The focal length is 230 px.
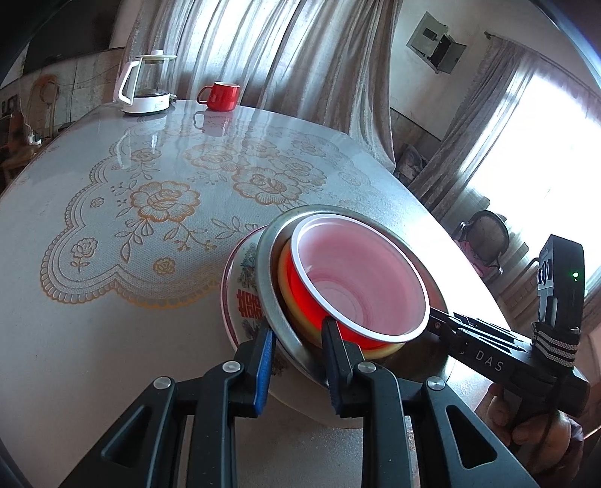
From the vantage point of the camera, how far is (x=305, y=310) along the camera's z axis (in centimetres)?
12.3

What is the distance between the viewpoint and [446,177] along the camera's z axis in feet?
6.220

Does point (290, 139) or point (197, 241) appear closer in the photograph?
point (197, 241)

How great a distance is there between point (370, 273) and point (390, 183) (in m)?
0.477

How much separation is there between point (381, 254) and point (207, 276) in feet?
0.510

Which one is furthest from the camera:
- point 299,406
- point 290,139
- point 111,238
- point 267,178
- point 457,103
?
point 457,103

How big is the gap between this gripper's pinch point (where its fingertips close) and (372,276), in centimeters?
9.8

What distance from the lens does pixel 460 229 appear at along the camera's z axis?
1.450m

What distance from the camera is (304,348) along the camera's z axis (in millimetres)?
111

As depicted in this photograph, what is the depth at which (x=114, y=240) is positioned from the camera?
175 mm

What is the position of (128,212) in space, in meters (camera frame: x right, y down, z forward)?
(-0.190, -0.057, 0.204)

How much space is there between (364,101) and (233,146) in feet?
5.218

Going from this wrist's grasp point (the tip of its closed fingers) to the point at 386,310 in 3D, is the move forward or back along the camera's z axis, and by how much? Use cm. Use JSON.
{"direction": "forward", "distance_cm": 5.0}

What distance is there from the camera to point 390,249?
0.191 meters

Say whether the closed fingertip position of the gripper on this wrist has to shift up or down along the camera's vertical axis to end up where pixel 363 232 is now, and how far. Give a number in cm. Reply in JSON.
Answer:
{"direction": "up", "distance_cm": 6.1}

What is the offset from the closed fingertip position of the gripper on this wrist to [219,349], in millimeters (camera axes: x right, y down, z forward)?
(-59, 30, 27)

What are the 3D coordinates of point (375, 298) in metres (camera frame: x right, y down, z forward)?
(0.067, 0.032, 0.192)

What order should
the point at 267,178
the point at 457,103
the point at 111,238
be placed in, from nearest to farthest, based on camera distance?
the point at 111,238, the point at 267,178, the point at 457,103

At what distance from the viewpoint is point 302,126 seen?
0.670 m

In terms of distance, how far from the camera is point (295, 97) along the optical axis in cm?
140.5

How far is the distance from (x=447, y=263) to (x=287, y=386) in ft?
1.419

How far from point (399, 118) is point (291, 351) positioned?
265.7 cm

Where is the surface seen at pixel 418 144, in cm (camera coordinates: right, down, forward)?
(145.9, -143.3, 225.3)

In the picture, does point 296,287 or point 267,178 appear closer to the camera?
point 296,287

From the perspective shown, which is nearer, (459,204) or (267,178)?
(267,178)

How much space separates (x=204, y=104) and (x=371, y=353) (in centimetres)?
76.2

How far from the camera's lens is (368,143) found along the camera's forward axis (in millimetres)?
1657
